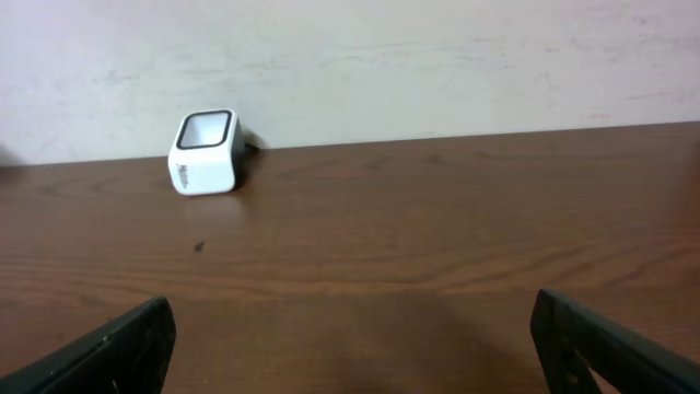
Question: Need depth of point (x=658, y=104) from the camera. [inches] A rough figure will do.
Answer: About 22 inches.

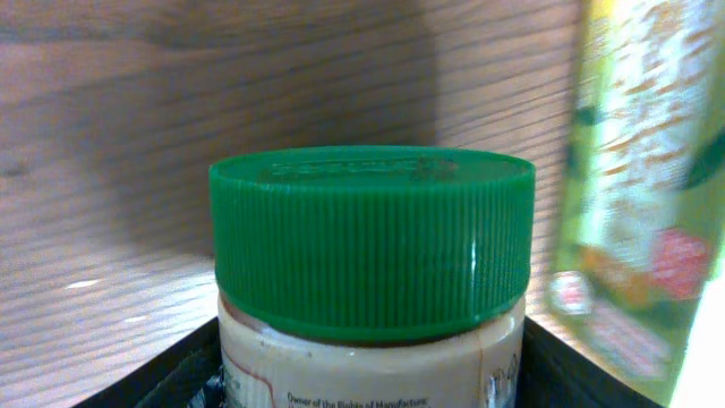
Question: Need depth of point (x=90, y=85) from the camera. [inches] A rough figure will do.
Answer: About 4 inches.

